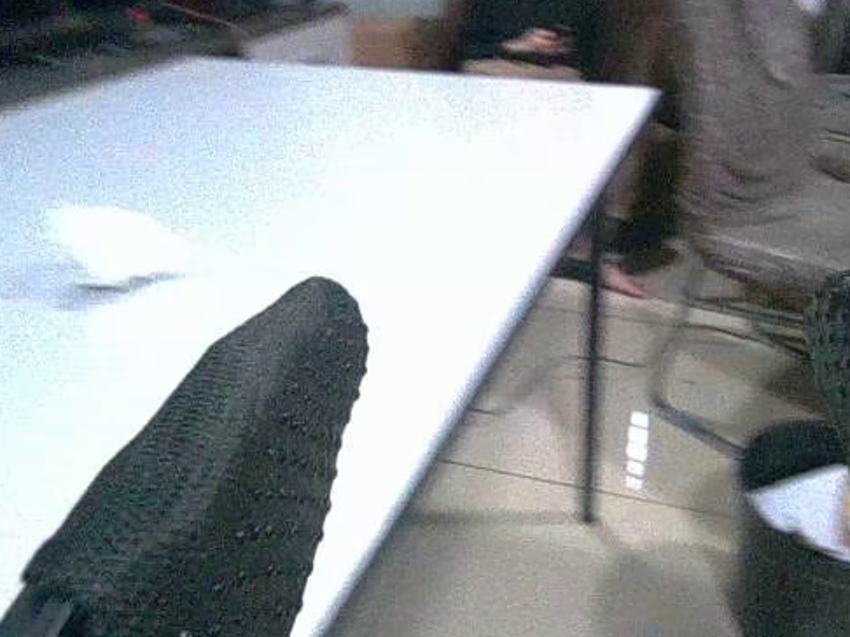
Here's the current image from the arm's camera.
> For a two-finger grasp, how wide is the white tissue at column 119, row 247?
approximately 5.1 centimeters
> Tell me the distance from the viewpoint to the white tissue at column 119, row 247.
approximately 44.2 centimeters
